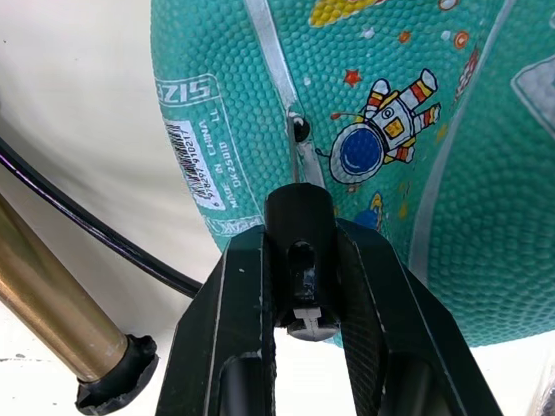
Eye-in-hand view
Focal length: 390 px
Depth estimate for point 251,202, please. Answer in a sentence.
Point 251,202 sits 0.124m from the camera.
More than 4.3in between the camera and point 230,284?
no
